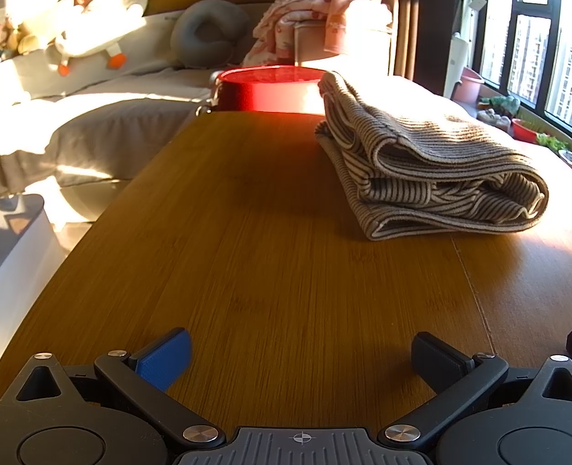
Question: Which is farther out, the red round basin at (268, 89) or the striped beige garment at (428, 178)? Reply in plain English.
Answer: When the red round basin at (268, 89) and the striped beige garment at (428, 178) are compared by camera distance, the farther is the red round basin.

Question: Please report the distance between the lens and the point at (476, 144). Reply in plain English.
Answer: In camera coordinates, the point at (476, 144) has a depth of 21.2 cm.

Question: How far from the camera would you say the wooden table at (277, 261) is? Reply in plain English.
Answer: The camera is separated from the wooden table at (277, 261) by 20.5 cm.

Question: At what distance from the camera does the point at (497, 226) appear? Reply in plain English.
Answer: From where the picture was taken, the point at (497, 226) is about 21.8 cm away.

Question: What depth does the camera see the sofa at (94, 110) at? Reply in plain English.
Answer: Seen from the camera, the sofa at (94, 110) lies at a depth of 87.8 cm.

